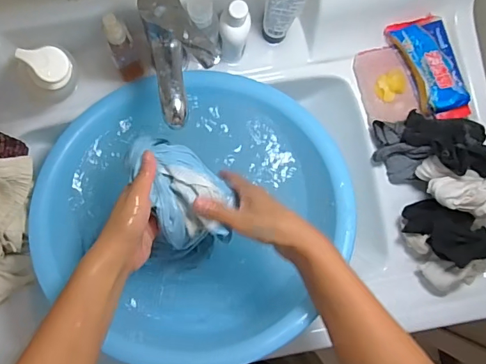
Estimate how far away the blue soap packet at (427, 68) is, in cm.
58.0
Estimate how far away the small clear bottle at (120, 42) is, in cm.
52.2
